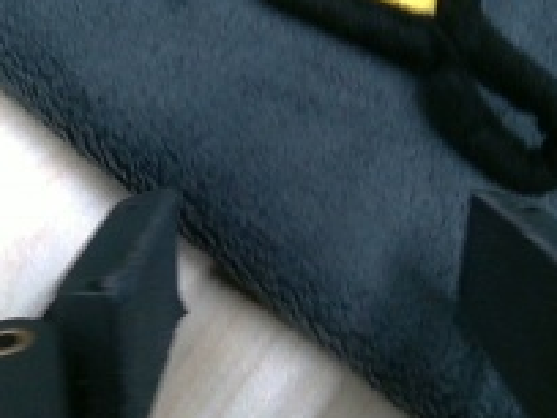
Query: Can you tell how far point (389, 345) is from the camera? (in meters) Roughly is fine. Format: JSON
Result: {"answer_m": 0.10}
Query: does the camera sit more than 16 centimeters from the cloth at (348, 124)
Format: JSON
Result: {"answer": false}
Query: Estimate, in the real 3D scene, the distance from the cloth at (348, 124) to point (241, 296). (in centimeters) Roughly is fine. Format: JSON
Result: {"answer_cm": 4}
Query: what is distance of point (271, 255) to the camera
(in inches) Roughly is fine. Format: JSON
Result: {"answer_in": 4}
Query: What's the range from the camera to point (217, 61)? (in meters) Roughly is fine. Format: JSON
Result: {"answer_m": 0.12}
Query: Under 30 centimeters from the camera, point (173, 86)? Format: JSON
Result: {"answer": true}
